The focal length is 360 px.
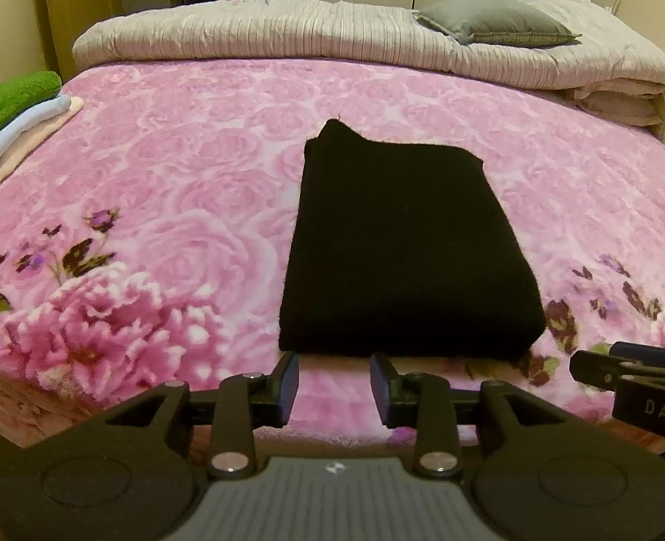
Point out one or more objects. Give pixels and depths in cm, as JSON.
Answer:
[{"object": "pink floral blanket", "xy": [175, 194], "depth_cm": 37.3}, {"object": "rolled pale duvet", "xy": [294, 32], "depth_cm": 70.8}, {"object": "grey pillow", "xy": [495, 22], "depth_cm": 71.3}]

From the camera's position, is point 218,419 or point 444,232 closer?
point 218,419

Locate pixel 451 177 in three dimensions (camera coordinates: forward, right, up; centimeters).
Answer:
(32.5, 11.6, 9.0)

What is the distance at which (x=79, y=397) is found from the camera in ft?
0.689

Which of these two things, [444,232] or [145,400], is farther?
[444,232]

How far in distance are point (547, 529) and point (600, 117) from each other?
1186 mm

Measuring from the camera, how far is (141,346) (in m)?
0.241

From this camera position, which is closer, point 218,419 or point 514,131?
point 218,419

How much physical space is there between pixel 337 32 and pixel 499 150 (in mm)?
490

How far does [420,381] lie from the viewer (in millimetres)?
100

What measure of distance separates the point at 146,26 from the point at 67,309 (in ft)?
2.884

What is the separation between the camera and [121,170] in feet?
1.336

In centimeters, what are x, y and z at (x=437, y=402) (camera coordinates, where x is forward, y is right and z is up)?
(8.5, 2.7, -3.4)

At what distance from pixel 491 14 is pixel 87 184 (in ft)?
3.349

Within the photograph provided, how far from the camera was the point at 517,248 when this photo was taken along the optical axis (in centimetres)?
27.1

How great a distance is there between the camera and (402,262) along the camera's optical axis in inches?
9.85

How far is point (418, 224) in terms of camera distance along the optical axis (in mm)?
276

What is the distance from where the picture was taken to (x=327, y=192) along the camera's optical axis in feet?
0.975
